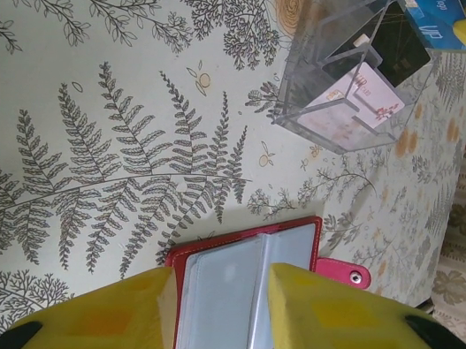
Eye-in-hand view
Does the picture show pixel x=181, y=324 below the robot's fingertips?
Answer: Yes.
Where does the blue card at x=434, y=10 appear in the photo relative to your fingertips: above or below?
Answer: The blue card at x=434, y=10 appears above the fingertips in the photo.
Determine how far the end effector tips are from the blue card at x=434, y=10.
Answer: 9 in, roughly.
